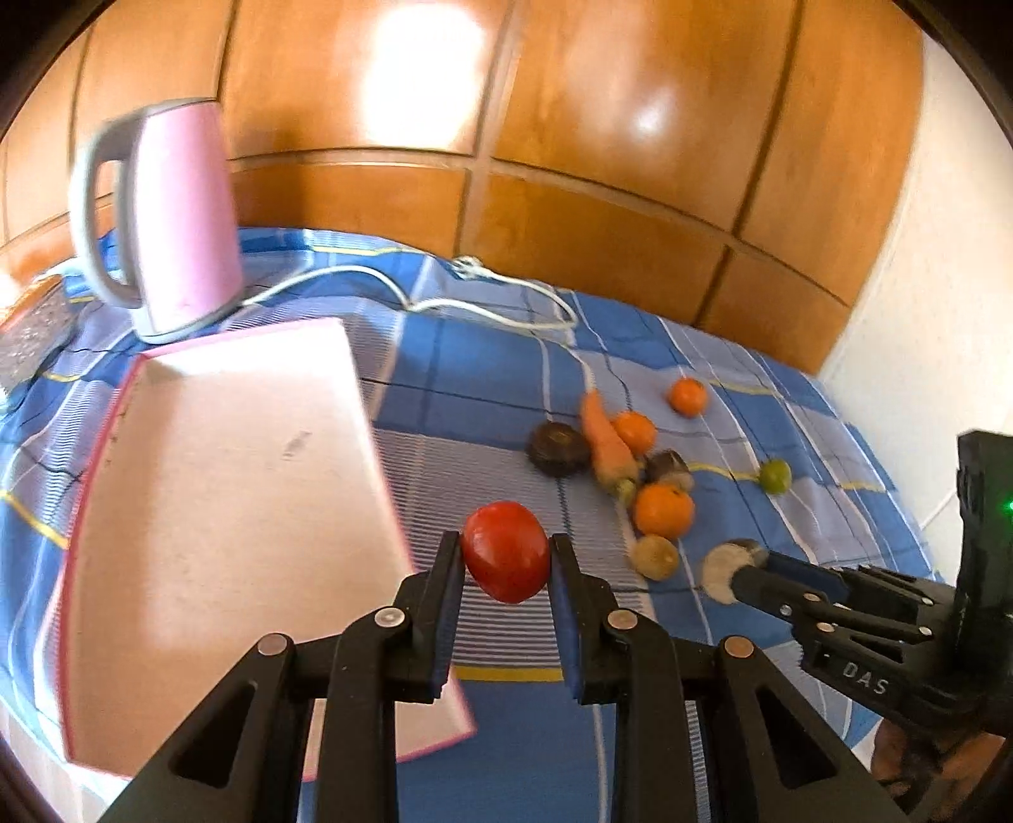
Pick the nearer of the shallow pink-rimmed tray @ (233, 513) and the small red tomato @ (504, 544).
the small red tomato
